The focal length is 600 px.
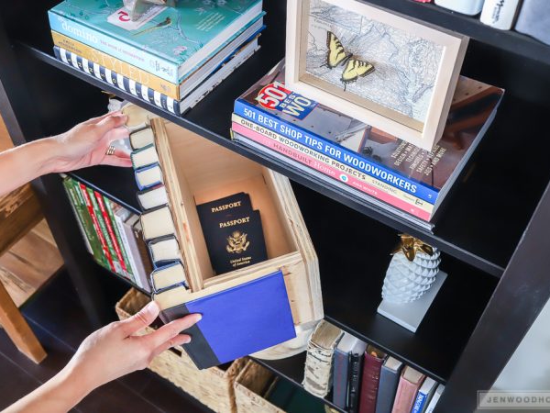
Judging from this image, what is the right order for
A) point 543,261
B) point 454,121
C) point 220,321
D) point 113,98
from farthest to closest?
1. point 113,98
2. point 220,321
3. point 454,121
4. point 543,261

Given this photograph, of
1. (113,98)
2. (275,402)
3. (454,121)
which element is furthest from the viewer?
(275,402)

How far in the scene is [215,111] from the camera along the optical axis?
1023 millimetres

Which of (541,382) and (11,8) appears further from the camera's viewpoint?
(541,382)

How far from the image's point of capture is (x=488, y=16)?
61 centimetres

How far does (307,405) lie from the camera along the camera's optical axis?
172 cm

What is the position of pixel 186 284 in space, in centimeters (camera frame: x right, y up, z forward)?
(-15, -13, 101)

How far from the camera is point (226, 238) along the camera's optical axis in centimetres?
124

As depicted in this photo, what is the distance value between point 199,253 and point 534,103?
26.2 inches

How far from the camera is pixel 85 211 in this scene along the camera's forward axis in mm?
1490

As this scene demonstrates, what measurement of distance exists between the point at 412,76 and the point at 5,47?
813 mm

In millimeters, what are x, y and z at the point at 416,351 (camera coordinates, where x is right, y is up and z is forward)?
(265, -270, 1118)

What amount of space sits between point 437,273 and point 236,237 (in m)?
0.41

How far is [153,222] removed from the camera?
1.05 m

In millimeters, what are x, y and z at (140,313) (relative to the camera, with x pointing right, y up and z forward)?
(-246, -196, 1099)

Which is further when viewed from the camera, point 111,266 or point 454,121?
point 111,266

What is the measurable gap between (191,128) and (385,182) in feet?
1.16

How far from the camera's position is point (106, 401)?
179 cm

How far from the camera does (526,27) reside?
0.60 m

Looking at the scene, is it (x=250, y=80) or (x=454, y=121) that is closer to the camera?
(x=454, y=121)

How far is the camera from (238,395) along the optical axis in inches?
60.9

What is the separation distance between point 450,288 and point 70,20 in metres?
0.87

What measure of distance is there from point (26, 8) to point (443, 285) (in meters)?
0.99
